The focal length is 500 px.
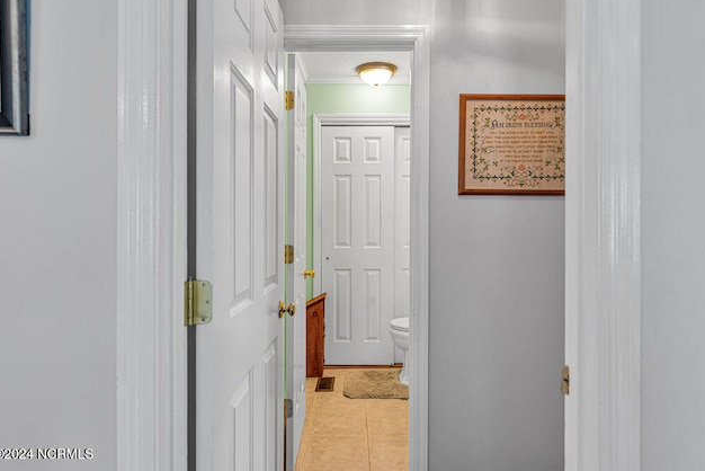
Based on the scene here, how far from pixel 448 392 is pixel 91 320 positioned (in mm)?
1609

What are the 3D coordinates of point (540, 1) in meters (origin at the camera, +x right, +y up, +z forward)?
(0.80, 1.00, 2.12)

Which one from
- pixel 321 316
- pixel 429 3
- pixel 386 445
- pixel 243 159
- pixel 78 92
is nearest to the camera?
pixel 78 92

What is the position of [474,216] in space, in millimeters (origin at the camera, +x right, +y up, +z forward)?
(526, 80, 2141)

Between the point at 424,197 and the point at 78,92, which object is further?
the point at 424,197

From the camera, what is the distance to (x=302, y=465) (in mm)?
2507

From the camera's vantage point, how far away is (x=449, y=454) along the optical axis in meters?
2.14

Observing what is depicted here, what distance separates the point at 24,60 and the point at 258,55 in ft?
2.35

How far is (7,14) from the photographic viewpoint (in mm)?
871

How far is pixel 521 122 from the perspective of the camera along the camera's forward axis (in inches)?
84.1

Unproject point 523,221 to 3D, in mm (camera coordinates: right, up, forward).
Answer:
(735, 61, 2142)

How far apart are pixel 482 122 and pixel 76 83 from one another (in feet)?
5.35

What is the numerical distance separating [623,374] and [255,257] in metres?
0.97

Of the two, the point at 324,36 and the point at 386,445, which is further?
the point at 386,445

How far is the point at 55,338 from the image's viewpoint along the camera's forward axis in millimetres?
916

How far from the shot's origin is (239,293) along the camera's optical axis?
1275 mm

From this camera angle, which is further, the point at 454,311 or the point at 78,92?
the point at 454,311

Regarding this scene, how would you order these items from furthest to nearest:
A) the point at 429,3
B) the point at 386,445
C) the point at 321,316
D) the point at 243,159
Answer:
the point at 321,316
the point at 386,445
the point at 429,3
the point at 243,159

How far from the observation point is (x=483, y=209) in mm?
2143

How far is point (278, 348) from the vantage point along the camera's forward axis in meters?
1.88

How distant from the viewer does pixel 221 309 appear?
3.56 ft

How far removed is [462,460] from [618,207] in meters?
1.63

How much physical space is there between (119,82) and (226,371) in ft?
2.13
